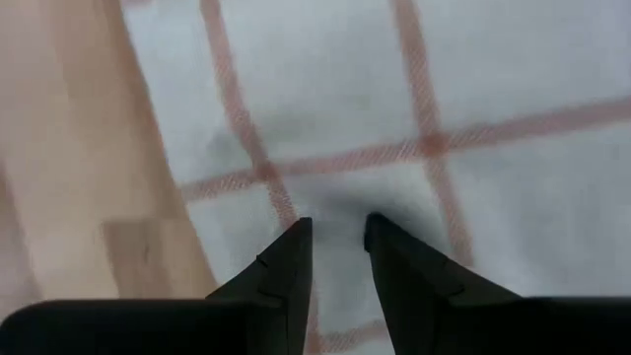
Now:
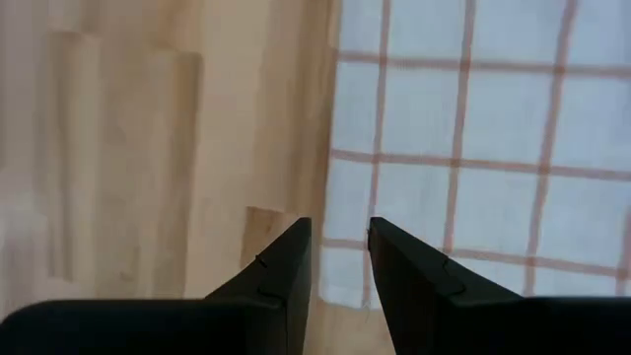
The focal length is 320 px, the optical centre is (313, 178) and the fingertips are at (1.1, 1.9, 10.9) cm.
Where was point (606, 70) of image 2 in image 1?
out of view
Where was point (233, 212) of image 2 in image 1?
[84, 231]
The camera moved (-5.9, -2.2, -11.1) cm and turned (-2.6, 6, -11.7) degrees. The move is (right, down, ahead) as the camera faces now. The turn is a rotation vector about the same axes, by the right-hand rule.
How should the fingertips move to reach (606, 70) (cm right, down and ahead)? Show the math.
Match in image 1: out of view, so can't triangulate
Estimated depth ~ 19.2 cm
Right of the camera ~ 17.8 cm
Down from the camera ~ -6.6 cm
From the fingertips = (right, down, depth) - fingertips = (17.8, -6.6, 19.2) - (1.1, 1.9, 10.9) = (16.7, -8.5, 8.3) cm
Would the fingertips close on that exact spot? no
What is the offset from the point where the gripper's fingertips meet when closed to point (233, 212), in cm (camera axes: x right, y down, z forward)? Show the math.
Match in image 1: (84, 231)
Lens distortion: small
Corrected for the turn = (84, 231) rotated by (2.6, -6, 11.7) degrees = (25, 165)
Shift in x = 25 - 233 = -208 px
Pixels from centre = 25 - 313 = -288 px
Depth = (focal length * move right - pixels from centre * move ahead) / shift = (320 * (-5.9) - (-288) * (-11.1)) / (-208) = (-1888 - 3196.8) / (-208) = -5084.8 / (-208) = 24.4 cm
Right of the camera = (x - centre x) * depth / focal length = (233 - 313) * 24.4 / 320 = -6.1 cm
Down from the camera = (y - centre y) * depth / focal length = (212 - 178) * 24.4 / 320 = 2.6 cm
From the fingertips = (right, down, depth) - fingertips = (-6.1, 2.6, 24.4) - (1.1, 1.9, 10.9) = (-7.2, 0.7, 13.5) cm
Would the fingertips close on that exact spot? no
